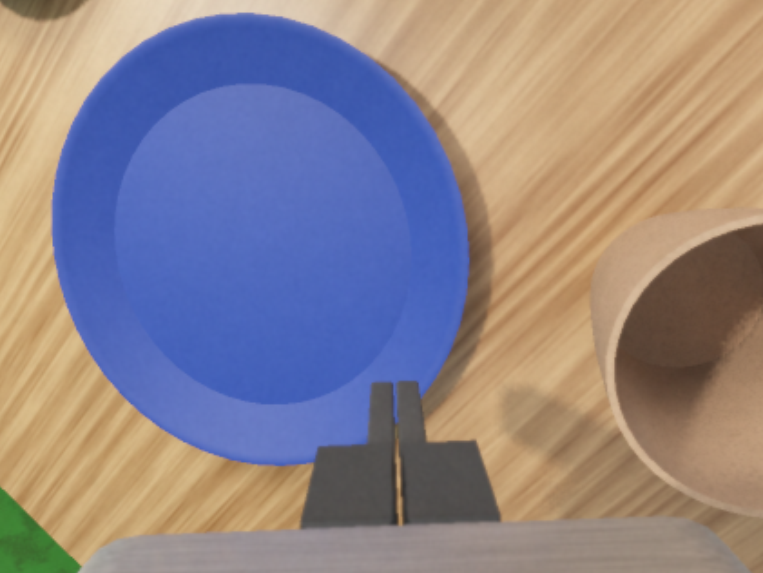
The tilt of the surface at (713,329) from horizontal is 0 deg.
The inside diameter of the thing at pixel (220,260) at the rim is 0.20 m.
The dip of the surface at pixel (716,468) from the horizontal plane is 88 deg.
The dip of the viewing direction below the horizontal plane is 71 deg.
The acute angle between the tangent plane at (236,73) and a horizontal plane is 25 deg.
